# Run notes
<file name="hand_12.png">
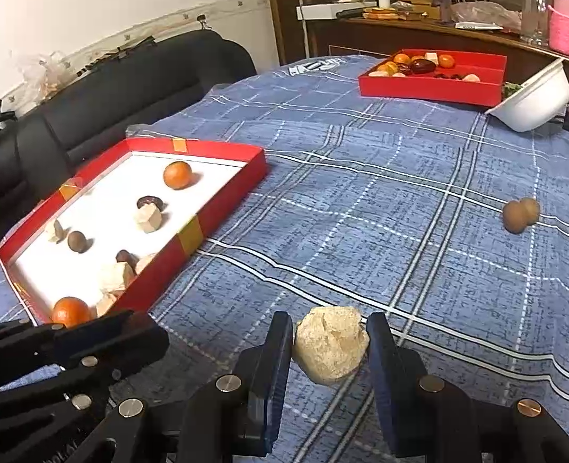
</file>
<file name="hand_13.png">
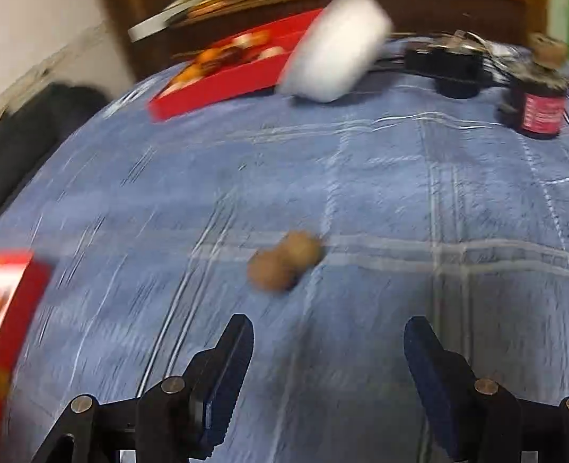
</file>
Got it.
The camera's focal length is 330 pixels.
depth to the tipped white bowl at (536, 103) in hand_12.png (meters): 0.282
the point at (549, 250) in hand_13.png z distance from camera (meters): 0.141
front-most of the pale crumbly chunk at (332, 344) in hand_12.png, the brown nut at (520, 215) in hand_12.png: pale crumbly chunk
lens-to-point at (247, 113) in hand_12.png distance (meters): 0.503
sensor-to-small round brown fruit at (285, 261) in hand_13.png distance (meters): 0.172
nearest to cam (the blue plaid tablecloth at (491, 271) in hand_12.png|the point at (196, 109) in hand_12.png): blue plaid tablecloth at (491, 271) in hand_12.png
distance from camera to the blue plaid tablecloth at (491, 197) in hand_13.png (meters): 0.176
